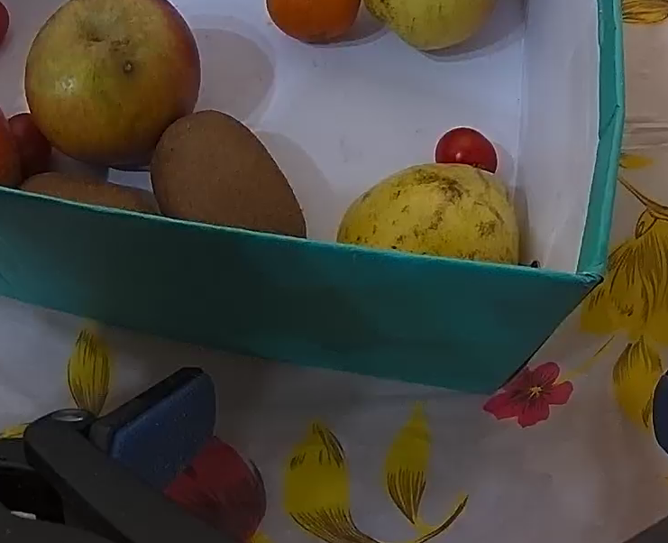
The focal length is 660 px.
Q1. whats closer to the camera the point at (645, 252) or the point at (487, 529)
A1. the point at (487, 529)

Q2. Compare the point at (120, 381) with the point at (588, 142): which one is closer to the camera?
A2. the point at (588, 142)

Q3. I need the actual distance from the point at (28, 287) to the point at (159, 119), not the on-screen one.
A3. 77 mm

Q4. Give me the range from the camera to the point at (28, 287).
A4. 220 mm

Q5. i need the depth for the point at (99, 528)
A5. 71 mm

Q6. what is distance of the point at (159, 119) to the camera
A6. 238 mm

